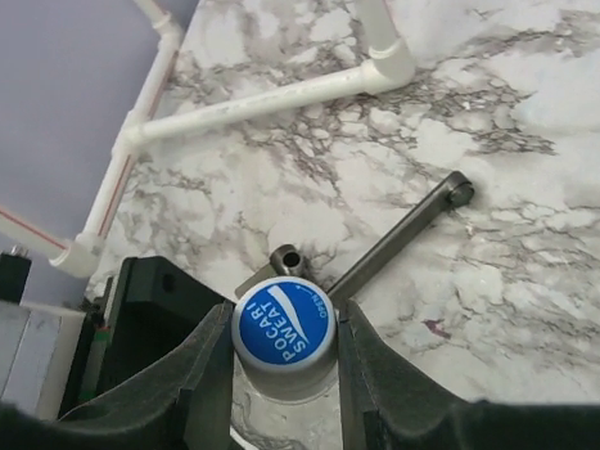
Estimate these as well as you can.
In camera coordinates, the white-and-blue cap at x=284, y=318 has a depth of 134mm.
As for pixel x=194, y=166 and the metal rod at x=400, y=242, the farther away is pixel x=194, y=166.
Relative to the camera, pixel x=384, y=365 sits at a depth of 93mm.
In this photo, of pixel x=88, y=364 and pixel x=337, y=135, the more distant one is pixel x=337, y=135.
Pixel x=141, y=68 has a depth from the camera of 758mm.
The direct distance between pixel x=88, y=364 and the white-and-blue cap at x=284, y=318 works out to 95mm.
